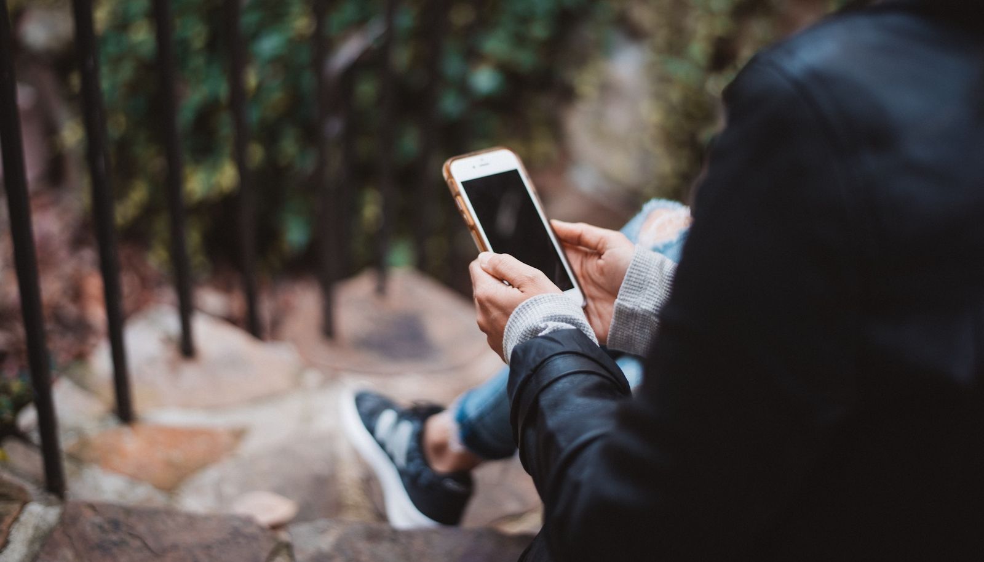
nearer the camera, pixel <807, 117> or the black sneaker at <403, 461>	pixel <807, 117>
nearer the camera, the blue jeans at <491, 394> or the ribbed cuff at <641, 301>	the ribbed cuff
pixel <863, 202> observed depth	27.5 inches
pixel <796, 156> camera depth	27.8 inches
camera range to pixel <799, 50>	28.3 inches
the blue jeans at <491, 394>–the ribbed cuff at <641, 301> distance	10.4 inches
